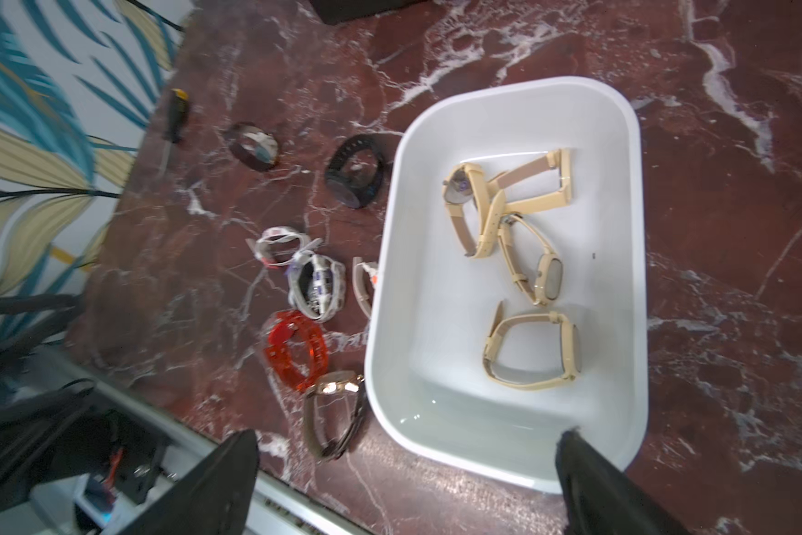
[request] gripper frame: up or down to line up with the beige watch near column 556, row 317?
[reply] Move the gripper down.
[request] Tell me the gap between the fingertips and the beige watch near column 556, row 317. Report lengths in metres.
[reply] Estimated at 0.169 metres.
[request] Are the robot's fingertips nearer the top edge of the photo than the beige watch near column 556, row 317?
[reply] No.
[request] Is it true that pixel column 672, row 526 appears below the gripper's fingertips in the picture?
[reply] Yes.
